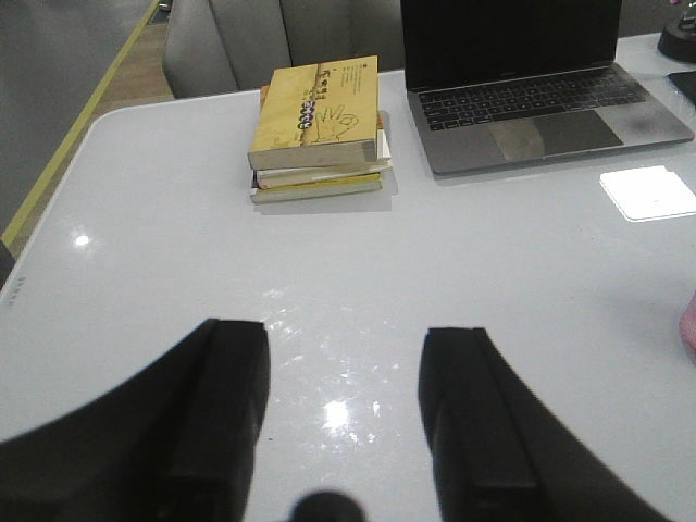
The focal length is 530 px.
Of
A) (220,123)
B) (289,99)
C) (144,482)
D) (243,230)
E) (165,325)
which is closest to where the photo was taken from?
(144,482)

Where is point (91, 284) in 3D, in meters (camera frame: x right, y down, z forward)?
(-0.265, 0.049, 0.554)

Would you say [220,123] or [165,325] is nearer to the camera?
[165,325]

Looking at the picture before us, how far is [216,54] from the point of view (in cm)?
102.4

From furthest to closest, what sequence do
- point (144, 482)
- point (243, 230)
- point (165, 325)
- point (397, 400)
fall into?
point (243, 230) > point (165, 325) > point (397, 400) > point (144, 482)

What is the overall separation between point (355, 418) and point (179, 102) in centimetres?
62.7

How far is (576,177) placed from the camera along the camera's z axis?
1.954 feet

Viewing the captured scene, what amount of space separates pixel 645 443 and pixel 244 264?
0.378 meters

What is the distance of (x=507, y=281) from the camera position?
0.494 m

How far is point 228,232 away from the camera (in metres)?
0.593

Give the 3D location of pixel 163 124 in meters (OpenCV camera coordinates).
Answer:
(-0.276, -0.168, 0.799)

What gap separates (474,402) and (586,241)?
1.576 feet

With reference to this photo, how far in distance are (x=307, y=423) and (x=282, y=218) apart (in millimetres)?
258

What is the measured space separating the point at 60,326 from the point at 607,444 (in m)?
0.479

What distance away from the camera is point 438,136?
2.215 feet

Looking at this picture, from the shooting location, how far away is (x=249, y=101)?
0.825 m

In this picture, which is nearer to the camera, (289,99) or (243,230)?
(243,230)

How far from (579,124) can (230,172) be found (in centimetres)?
43.9

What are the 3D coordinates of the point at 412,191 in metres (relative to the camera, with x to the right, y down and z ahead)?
(0.073, -0.052, 0.611)

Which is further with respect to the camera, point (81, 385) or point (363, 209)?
point (363, 209)

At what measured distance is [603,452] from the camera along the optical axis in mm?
368

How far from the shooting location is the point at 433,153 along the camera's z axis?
64.8 centimetres

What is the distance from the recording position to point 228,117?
2.606 ft
